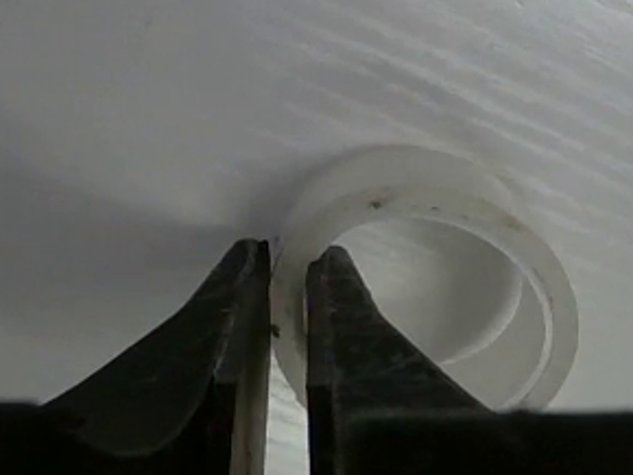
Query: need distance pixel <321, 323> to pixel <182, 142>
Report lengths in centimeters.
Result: My estimate is 5.4 centimeters.
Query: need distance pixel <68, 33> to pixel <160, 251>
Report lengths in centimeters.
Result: My estimate is 4.0 centimeters.
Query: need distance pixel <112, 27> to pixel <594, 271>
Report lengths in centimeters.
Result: My estimate is 10.0 centimeters.
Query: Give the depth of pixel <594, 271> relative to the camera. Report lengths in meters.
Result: Around 0.165 meters.
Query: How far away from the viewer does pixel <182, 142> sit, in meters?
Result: 0.146 meters from the camera.
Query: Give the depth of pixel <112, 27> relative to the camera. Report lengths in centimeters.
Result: I'd estimate 13.8 centimeters.
